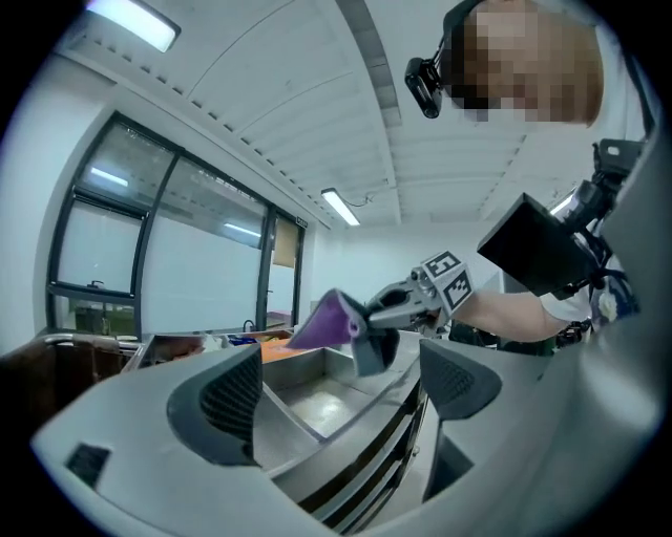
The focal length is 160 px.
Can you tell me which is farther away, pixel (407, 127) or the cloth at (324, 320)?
Pixel (407, 127).
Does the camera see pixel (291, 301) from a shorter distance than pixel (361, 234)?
Yes.
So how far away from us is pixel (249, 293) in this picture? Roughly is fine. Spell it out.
Two hundred twenty-three centimetres.
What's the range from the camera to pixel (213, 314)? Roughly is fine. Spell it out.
One hundred seventy centimetres.
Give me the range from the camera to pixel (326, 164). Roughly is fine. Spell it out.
Two hundred centimetres.
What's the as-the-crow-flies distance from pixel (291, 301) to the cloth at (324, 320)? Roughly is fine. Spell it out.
Two hundred ninety-eight centimetres.
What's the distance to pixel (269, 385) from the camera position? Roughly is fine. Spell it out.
Twenty-nine centimetres.
